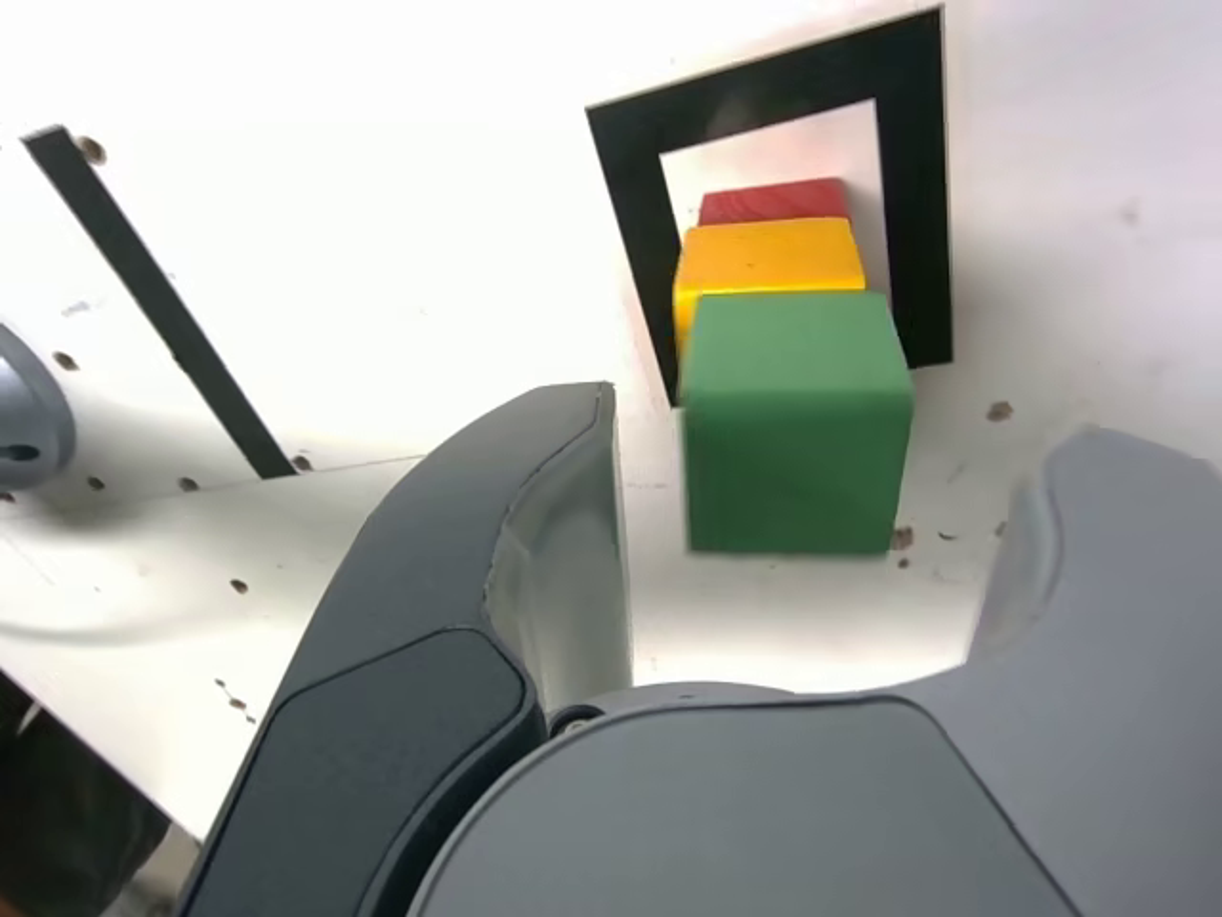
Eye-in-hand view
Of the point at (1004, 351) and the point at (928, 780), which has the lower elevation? The point at (1004, 351).
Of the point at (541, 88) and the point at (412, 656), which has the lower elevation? The point at (541, 88).
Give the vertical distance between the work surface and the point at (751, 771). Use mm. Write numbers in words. Two hundred millimetres.
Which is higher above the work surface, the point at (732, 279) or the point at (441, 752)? The point at (441, 752).
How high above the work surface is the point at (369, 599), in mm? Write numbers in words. One hundred eighty-one millimetres.
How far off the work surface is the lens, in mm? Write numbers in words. Two hundred thirty-one millimetres.
